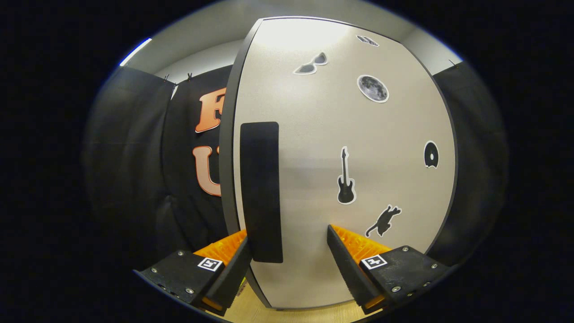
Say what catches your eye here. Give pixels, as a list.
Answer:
- guitar [345, 177]
- cat [383, 220]
- dark vertical handle [261, 190]
- shoe cabinet door [314, 148]
- moon [372, 88]

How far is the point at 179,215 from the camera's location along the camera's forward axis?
2.225 ft

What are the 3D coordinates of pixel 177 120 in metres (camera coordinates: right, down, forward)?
(-0.732, -0.352, 0.692)

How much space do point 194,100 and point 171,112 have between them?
8.58 inches

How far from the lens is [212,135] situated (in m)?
0.69

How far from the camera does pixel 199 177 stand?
2.270 ft

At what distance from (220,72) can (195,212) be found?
40.65 inches

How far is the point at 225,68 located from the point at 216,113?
418 mm

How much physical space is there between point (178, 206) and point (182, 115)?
0.65 m

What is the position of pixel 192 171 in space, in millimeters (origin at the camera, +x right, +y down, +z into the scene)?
(-552, 24, 692)

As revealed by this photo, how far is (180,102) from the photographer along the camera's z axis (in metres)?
0.69

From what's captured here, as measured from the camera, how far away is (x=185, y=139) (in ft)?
2.27

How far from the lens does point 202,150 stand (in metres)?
0.69

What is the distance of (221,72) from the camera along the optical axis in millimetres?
691

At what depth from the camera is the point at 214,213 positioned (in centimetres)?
69.2
